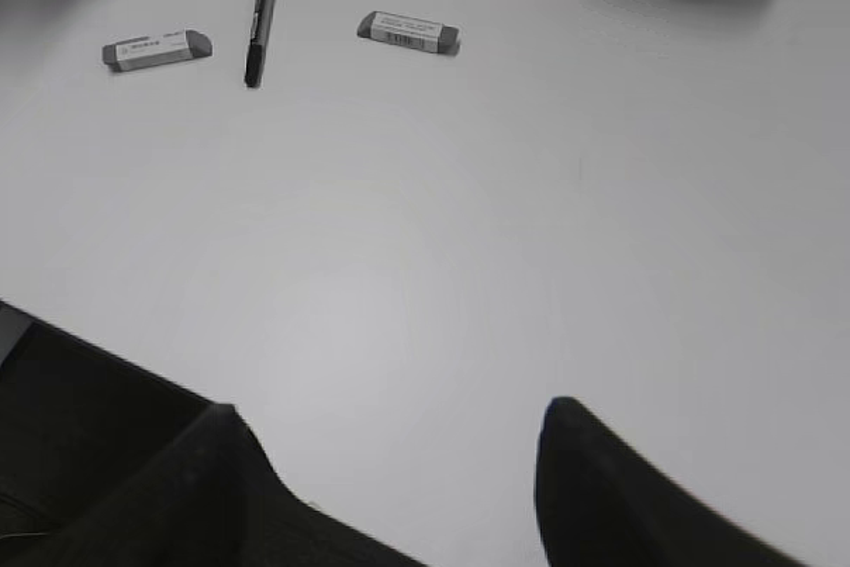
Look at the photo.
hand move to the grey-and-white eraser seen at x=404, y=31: 0.013 m right, then 0.054 m up, then 0.369 m forward
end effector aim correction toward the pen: 0.079 m left, then 0.034 m up
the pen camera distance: 0.430 m
